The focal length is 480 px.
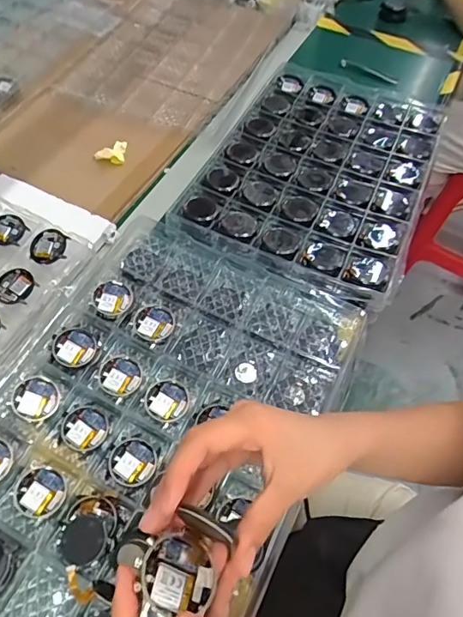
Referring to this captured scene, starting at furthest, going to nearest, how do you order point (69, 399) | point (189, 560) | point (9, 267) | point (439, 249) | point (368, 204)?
point (439, 249), point (368, 204), point (9, 267), point (69, 399), point (189, 560)

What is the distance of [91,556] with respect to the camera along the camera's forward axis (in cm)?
39.2

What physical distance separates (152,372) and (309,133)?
1.533 feet

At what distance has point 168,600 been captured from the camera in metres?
0.265

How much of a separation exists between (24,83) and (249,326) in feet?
2.007

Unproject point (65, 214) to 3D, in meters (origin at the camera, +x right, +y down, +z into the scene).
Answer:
(-0.226, -0.127, 0.639)

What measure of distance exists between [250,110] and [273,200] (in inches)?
8.20

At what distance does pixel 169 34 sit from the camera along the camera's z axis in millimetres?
923

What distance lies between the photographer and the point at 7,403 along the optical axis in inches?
17.82

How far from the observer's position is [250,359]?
1.705 feet

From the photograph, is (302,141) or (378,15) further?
(378,15)

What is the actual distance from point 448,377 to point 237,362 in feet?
3.496

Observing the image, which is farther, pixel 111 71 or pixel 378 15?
pixel 378 15

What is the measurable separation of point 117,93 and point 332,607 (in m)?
0.798

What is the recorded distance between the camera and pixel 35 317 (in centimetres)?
50.5

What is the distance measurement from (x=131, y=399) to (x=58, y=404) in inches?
2.86

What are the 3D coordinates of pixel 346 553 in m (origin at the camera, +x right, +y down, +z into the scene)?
(0.131, 0.280, 0.549)

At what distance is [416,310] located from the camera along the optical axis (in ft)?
4.930

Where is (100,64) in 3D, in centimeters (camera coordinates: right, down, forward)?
(-23.6, -43.9, 84.9)

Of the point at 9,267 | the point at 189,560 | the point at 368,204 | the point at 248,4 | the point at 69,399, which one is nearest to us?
the point at 189,560

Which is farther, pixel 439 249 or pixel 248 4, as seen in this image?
pixel 439 249

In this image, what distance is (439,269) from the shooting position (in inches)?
61.42

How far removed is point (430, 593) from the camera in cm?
34.6
